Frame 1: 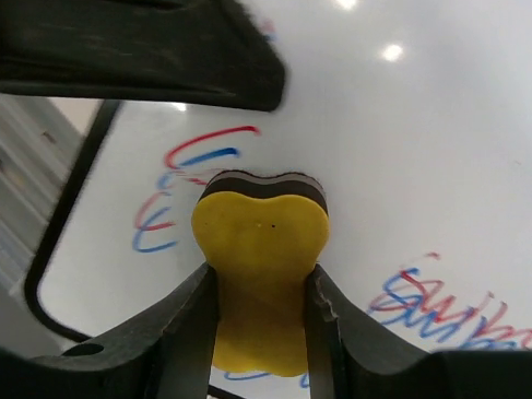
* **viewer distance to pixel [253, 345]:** 14.4 centimetres
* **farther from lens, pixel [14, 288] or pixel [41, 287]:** pixel [14, 288]
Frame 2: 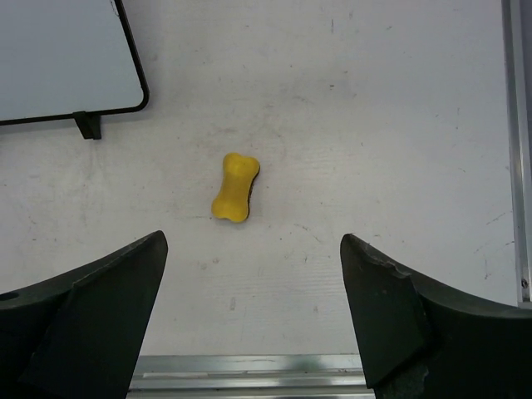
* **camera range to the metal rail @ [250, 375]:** 36.7 centimetres
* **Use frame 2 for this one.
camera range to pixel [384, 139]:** 36.4 centimetres
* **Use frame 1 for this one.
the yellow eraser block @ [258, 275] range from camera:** 13.1 centimetres
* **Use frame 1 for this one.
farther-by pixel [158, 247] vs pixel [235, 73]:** 3.5 centimetres
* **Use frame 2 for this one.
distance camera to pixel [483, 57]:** 36.2 centimetres
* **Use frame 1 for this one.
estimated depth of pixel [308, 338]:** 12.7 centimetres
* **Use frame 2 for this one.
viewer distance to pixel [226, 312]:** 36.8 centimetres
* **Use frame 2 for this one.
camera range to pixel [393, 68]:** 36.6 centimetres
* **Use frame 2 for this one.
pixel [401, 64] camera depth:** 36.6 centimetres
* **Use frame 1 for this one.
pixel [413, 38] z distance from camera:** 12.0 centimetres
